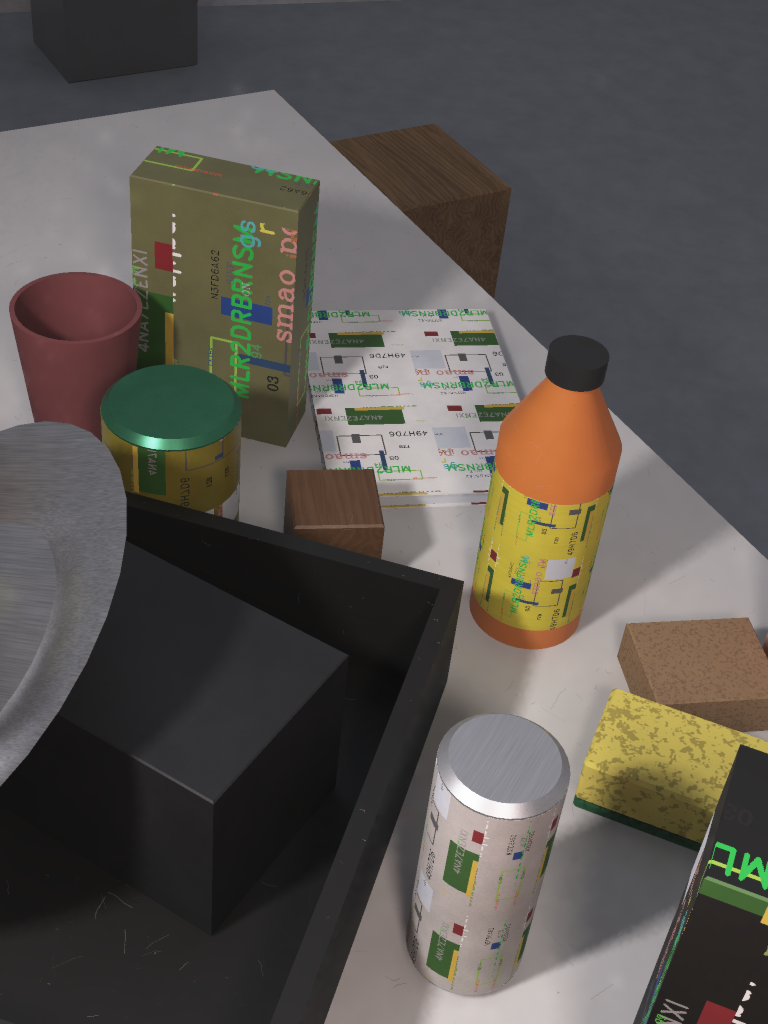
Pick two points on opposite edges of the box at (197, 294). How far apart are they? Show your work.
True span ≈ 10.6 cm
Edge pixels: (136, 291), (311, 302)
Span in the image = √((311 - 136)² + (302 - 291)²) = 175 px
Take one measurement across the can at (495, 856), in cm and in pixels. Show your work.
True span ≈ 5.2 cm
Edge pixels: (421, 843), (546, 865)
Span in the image = √((546 - 421)² + (865 - 843)²) = 127 px
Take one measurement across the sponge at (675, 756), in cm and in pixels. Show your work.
True span ≈ 6.3 cm
Edge pixels: (647, 832), (691, 715)
Span in the image = √((691 - 647)² + (832 - 715)²) = 125 px
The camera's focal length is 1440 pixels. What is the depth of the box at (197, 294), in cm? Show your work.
Distance from the camera = focal length · true span / span in the image = 1440 · 10.6 / 175 = 87.2 cm
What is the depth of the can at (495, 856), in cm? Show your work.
Distance from the camera = focal length · true span / span in the image = 1440 · 5.2 / 127 = 59.0 cm
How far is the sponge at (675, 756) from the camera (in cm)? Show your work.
Distance from the camera = focal length · true span / span in the image = 1440 · 6.3 / 125 = 72.6 cm
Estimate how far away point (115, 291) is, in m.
0.849
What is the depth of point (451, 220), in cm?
206.4
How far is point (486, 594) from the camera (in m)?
0.789
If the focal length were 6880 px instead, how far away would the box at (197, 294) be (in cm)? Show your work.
Distance from the camera = focal length · true span / span in the image = 6880 · 10.6 / 175 = 416.7 cm
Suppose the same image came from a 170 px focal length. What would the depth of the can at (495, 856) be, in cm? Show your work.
Distance from the camera = focal length · true span / span in the image = 170 · 5.2 / 127 = 7.0 cm
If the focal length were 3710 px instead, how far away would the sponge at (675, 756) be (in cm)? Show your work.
Distance from the camera = focal length · true span / span in the image = 3710 · 6.3 / 125 = 187.0 cm
